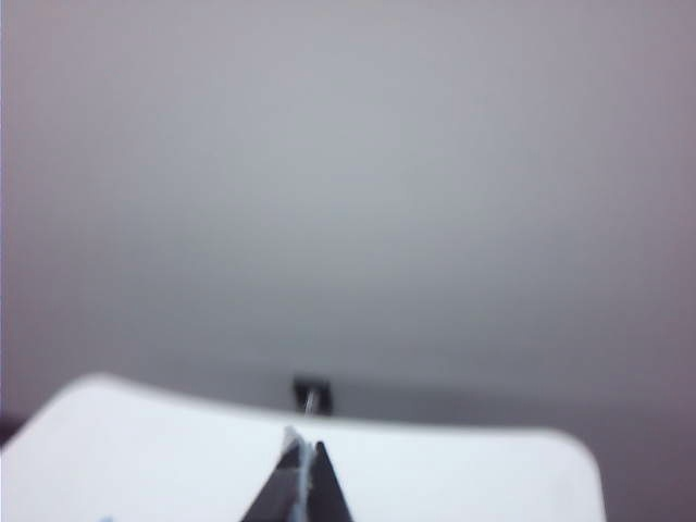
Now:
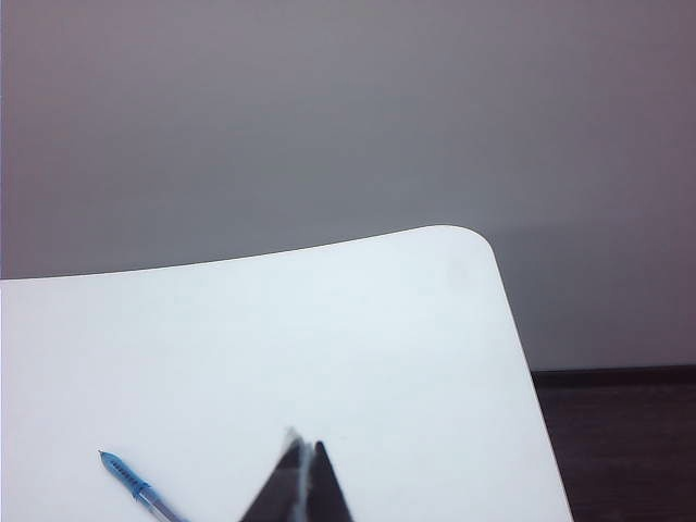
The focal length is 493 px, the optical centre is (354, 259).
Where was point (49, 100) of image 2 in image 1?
[237, 240]
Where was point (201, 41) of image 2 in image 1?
[363, 217]
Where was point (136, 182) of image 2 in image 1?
[288, 307]
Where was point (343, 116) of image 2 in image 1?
[471, 286]
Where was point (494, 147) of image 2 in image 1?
[611, 332]
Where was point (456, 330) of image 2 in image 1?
out of view
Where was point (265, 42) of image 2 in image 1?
[415, 224]
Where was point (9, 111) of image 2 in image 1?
[205, 243]
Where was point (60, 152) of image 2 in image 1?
[235, 277]
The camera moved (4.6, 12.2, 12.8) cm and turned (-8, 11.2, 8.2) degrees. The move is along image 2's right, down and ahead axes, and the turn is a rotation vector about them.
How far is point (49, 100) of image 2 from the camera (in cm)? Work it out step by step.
Same point in image 1: (237, 240)
Lens distortion: small
Corrected for the turn = (237, 240) rotated by (8, -11.2, -8.2) degrees = (120, 192)
Parallax in y = 192 - 100 = 92 px
Pixels from centre = 192 - 259 = -67 px
Depth = (focal length * move down - pixels from centre * move ahead) / parallax = (493 * 12.2 - (-67) * 12.8) / 92 = (6014.6 - (-857.6)) / 92 = 6872.2 / 92 = 74.7 cm
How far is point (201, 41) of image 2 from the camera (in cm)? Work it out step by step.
Same point in image 1: (363, 217)
Lens distortion: small
Corrected for the turn = (363, 217) rotated by (8, -11.2, -8.2) degrees = (254, 151)
Parallax in y = 151 - 41 = 110 px
Pixels from centre = 151 - 259 = -108 px
Depth = (focal length * move down - pixels from centre * move ahead) / parallax = (493 * 12.2 - (-108) * 12.8) / 110 = (6014.6 - (-1382.4)) / 110 = 7397 / 110 = 67.2 cm
